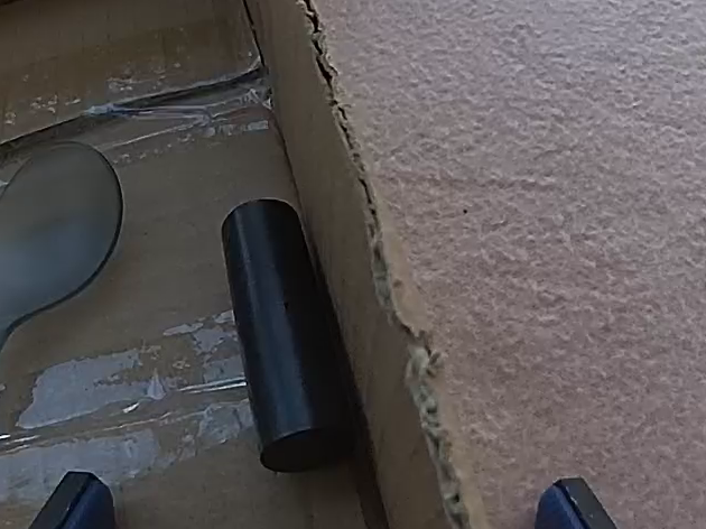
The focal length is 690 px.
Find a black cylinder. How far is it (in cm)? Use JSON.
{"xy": [297, 387], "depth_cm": 11.1}
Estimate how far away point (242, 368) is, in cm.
13.2
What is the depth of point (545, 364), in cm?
13.1
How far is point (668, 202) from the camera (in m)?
0.145
